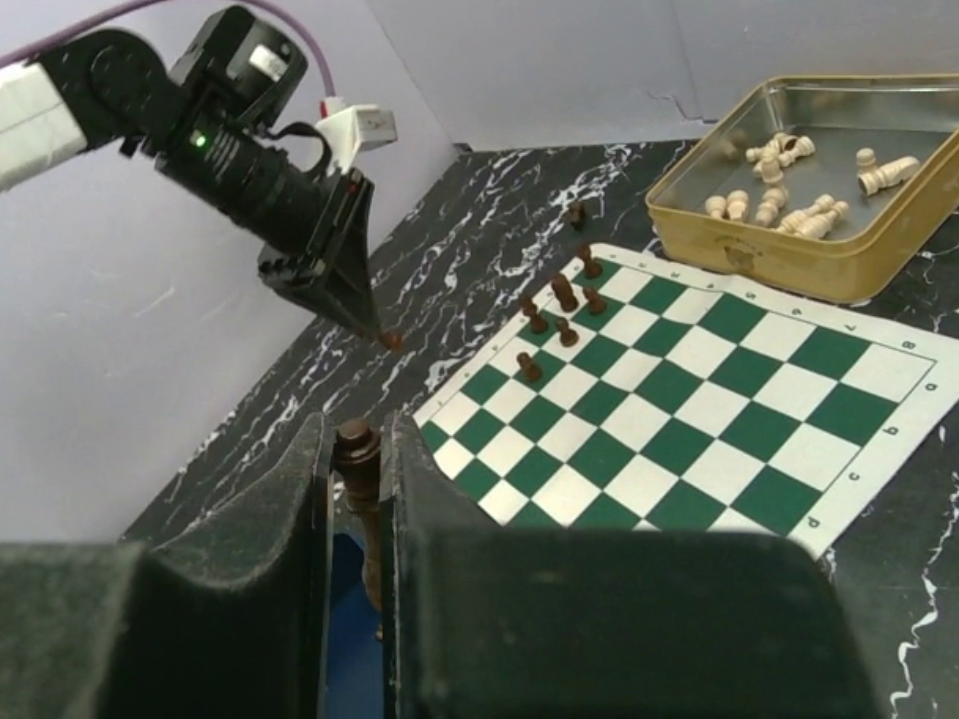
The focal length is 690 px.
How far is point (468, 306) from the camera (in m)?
0.705
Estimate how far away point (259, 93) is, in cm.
44.8
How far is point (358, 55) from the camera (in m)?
0.900
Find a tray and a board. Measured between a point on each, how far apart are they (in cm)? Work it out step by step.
Tray: at (928, 117), depth ≈ 52.1 cm
Board: at (737, 405), depth ≈ 46.0 cm
Gap across the image ≈ 28.2 cm
Depth gap = 52.1 − 46.0 = 6.1 cm
Total distance = √(gap across the image² + depth gap²) = √(28.2² + 6.1²) = 28.9 cm
